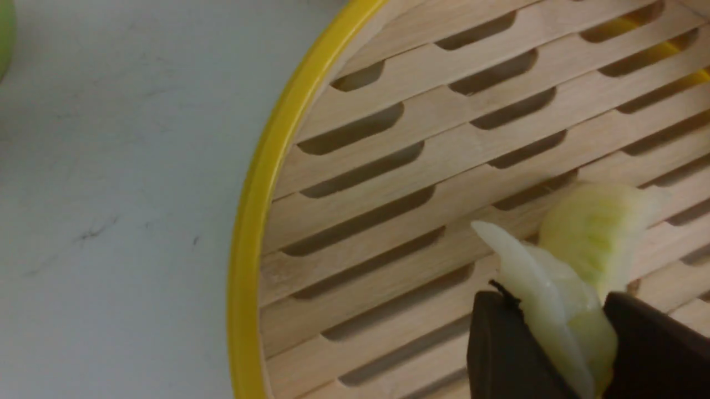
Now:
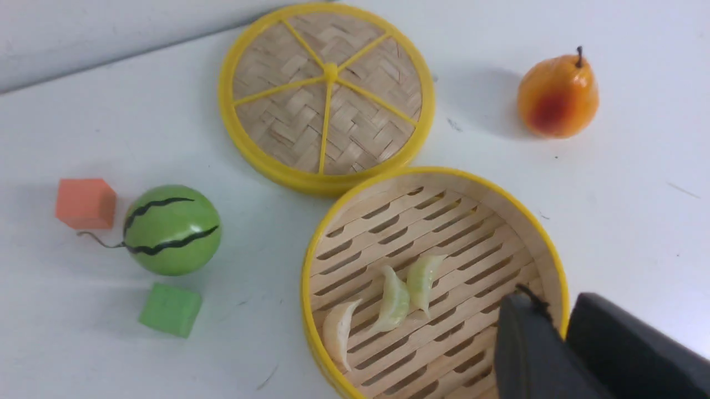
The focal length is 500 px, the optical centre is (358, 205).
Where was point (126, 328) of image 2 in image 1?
out of view
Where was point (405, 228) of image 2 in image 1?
[548, 91]
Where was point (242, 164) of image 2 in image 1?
out of view
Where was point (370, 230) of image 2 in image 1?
[456, 85]
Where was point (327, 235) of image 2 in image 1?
[335, 82]
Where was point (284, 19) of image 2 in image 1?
out of view
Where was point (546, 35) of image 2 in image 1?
out of view
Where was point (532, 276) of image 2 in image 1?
out of view
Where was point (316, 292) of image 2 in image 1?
[288, 247]
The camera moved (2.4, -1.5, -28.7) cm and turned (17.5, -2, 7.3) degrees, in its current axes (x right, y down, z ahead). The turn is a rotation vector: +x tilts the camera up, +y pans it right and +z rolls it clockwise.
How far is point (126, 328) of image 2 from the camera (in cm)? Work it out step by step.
Same point in image 1: out of view, so can't triangulate
Estimated depth ≈ 43.4 cm
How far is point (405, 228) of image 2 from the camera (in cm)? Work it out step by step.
Same point in image 1: (548, 91)
Lens distortion: small
Corrected for the turn = (548, 91) rotated by (-17.5, 2, -7.3) degrees = (556, 221)
Shift in x = 556 - 405 = 151 px
Pixels from centre = 556 - 358 = 198 px
Depth = (focal length × move right - pixels from centre × move ahead) / shift = (500 × 2.4 - 198 × (-28.7)) / 151 = (1200 - (-5682.6)) / 151 = 6882.6 / 151 = 45.6 cm
